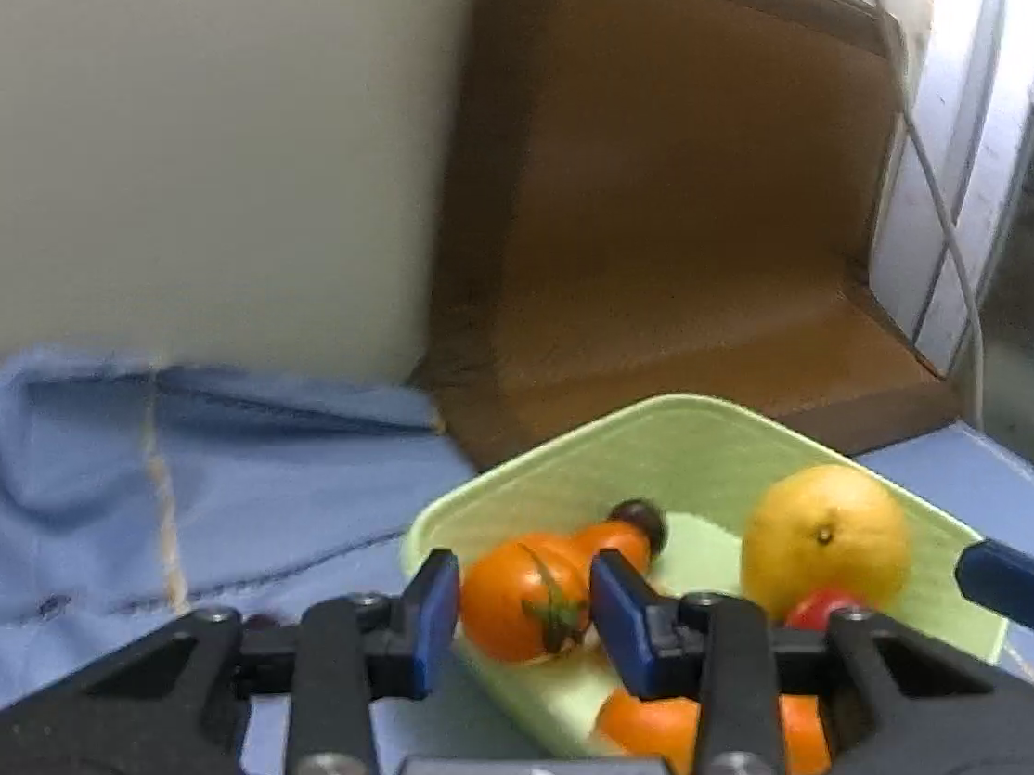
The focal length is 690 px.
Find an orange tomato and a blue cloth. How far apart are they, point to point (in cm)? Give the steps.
Orange tomato: at (518, 599), depth ≈ 20.4 cm
Blue cloth: at (53, 472), depth ≈ 25.3 cm
Gap in the image plane ≈ 21.2 cm
Depth gap = 25.3 − 20.4 = 4.9 cm
Total distance = √(gap in the image plane² + depth gap²) = √(21.2² + 4.9²) = 21.8 cm
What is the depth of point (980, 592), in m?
0.15
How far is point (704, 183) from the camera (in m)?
0.38
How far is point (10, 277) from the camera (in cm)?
24.4
